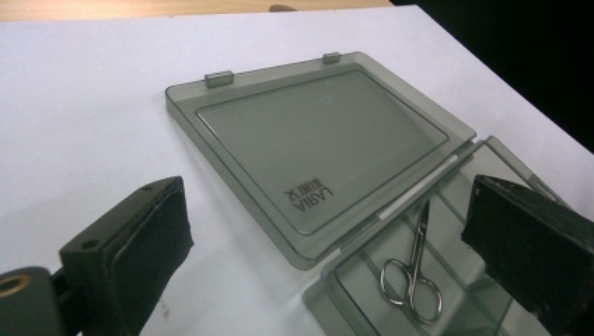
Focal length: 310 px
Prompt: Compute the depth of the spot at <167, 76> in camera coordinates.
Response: Roughly 8.0 inches.

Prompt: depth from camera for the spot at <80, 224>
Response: Roughly 5.3 inches.

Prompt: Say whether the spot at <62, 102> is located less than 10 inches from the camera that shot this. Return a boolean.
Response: True

